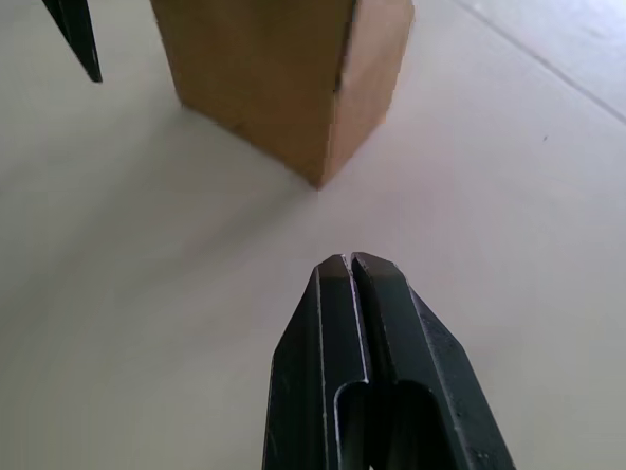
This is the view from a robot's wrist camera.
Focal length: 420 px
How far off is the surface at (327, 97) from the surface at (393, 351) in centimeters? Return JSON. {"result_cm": 12.9}
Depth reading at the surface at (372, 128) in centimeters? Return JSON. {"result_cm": 23.1}
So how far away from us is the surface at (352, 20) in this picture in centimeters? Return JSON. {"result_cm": 13.9}
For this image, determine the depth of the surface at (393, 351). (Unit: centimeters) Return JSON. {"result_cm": 6.2}
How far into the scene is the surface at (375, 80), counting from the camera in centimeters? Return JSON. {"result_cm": 19.4}
